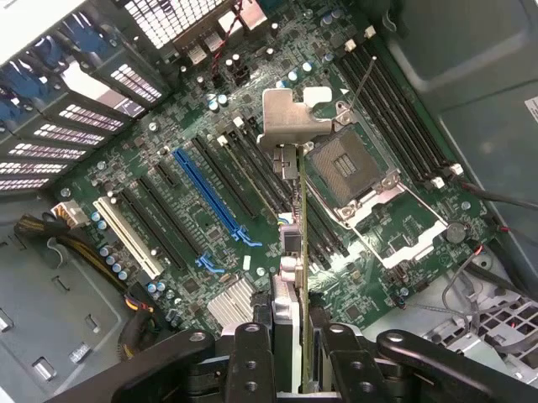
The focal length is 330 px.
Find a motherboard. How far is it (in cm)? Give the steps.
Position in the image: (183, 197)
Edge pixels: (149, 291), (413, 93)
Apparent span = √((413 − 149)² + (291 − 93)²) = 330 px
True span ≈ 30.3 cm
Depth = focal length × true span ÷ apparent span = 330 × 30.3 ÷ 330 = 30.3 cm
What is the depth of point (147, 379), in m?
0.082
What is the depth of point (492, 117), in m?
0.240
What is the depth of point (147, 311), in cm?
26.1
